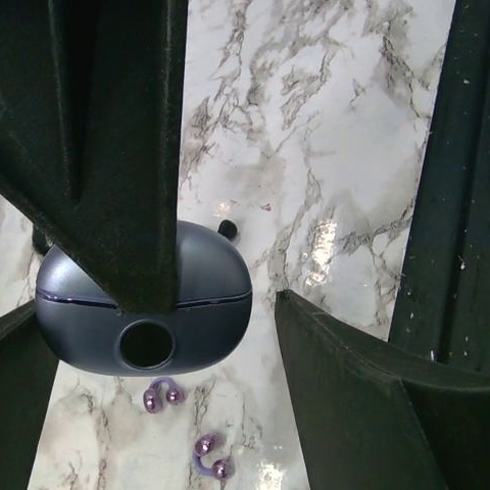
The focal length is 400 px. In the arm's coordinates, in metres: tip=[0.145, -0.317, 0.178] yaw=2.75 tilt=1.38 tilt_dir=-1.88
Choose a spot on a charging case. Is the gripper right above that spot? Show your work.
Charging case: at (99, 339)
Going straight down, the gripper lands at: (170, 300)
Error right in the picture ≈ -0.003 m
Error up in the picture ≈ -0.024 m
Picture right, in the arm's axes = (cos(yaw), sin(yaw)) = (cos(2.75), sin(2.75)) = (-0.924, 0.382)
Picture up, in the arm's axes = (-sin(yaw), cos(yaw)) = (-0.382, -0.924)
Move = error right × picture right + error up × picture up = -0.003 × (-0.924, 0.382) + (-0.024) × (-0.382, -0.924) = (0.012, 0.021) m
Target = tip + move = (0.145, -0.317) + (0.012, 0.021) = (0.157, -0.296) m
Distance to move = √(0.012² + 0.021²) = 0.024 m
Lined up (within 0.02 m)? 0.024 ≥ 0.02, so no
